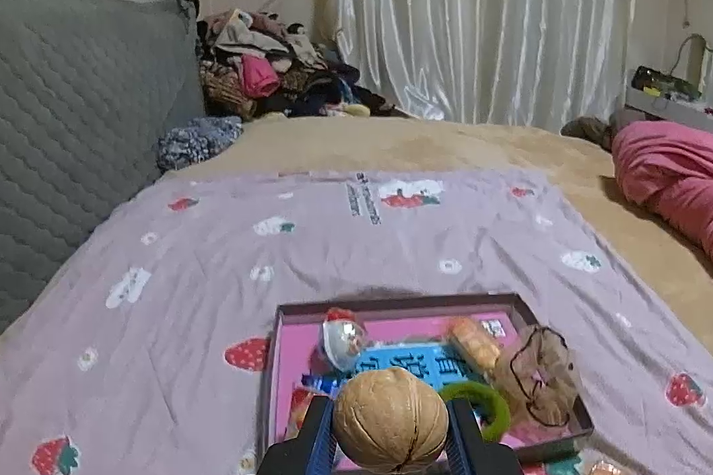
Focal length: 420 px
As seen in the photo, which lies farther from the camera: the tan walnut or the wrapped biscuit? The wrapped biscuit.
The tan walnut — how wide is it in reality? Approx. 3.1 centimeters.
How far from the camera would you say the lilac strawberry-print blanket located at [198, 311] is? Approx. 50.7 centimeters.
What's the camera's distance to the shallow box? Approx. 51.7 centimeters.
